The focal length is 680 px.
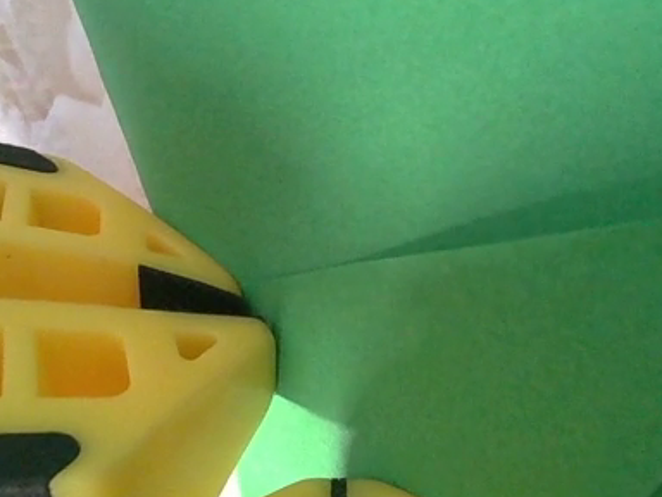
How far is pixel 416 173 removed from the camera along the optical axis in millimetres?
69

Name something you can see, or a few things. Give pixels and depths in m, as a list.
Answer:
- paper (511, 99): 0.059 m

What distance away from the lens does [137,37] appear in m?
0.098

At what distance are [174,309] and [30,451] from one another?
0.118 feet

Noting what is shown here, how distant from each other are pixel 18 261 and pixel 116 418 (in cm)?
2.9

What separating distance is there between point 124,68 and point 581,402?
0.260 feet

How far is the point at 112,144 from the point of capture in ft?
0.385

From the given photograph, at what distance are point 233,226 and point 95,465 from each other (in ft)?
0.133

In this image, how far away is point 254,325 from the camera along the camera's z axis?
0.301 ft

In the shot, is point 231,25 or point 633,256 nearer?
point 633,256

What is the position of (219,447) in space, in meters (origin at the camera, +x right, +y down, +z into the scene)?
(-0.014, 0.025, 0.085)

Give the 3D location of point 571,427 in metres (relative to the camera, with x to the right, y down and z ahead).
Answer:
(0.023, 0.017, 0.063)

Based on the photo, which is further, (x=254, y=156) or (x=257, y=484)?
(x=257, y=484)

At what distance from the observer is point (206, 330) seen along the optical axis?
87 millimetres

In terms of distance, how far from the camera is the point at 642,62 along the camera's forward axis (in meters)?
0.051

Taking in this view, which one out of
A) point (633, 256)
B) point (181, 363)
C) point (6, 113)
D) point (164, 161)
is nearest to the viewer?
point (633, 256)

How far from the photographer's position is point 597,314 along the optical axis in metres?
0.058

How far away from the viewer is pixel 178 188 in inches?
4.04
